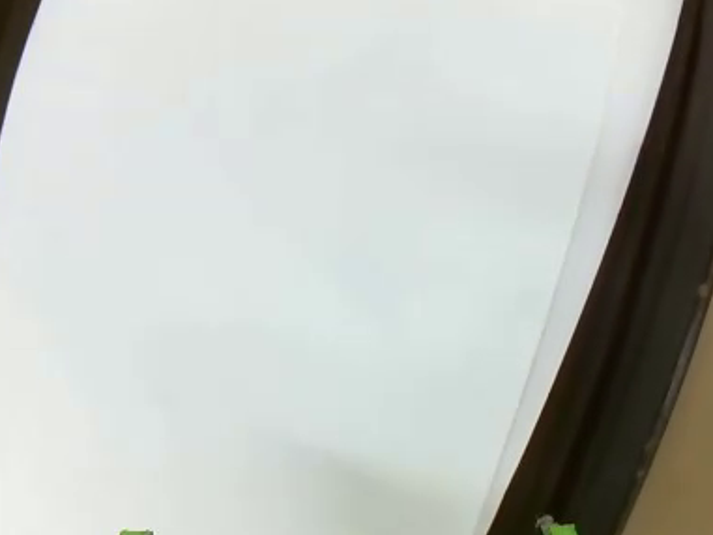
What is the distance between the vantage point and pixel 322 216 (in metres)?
0.20

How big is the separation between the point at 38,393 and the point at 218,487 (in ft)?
0.27

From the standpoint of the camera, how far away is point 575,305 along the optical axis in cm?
18.3

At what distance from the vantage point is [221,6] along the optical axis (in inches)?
8.32

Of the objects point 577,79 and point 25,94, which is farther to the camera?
point 25,94

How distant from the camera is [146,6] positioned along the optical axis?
0.22 metres

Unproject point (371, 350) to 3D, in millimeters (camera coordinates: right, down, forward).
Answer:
(4, 24, 198)

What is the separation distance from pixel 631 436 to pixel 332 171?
11.5 centimetres

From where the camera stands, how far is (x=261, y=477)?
208mm

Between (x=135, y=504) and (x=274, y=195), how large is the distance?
0.12m

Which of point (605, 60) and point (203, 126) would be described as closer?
point (605, 60)

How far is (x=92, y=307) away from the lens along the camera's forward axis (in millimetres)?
225

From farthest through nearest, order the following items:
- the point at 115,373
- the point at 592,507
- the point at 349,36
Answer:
the point at 115,373
the point at 349,36
the point at 592,507

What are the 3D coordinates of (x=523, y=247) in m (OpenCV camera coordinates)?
(0.047, -0.006, 0.187)

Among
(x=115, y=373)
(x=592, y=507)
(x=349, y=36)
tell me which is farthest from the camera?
(x=115, y=373)

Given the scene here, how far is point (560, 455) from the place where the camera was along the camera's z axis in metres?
0.18

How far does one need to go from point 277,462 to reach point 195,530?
0.138 ft

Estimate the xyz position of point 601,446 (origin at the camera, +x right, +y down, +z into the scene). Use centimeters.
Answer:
(7.0, 4.9, 17.8)

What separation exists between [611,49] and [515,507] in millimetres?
137

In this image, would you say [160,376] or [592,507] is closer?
[592,507]

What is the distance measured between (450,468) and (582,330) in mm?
56

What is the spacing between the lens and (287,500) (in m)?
0.20

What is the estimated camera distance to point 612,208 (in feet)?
0.59
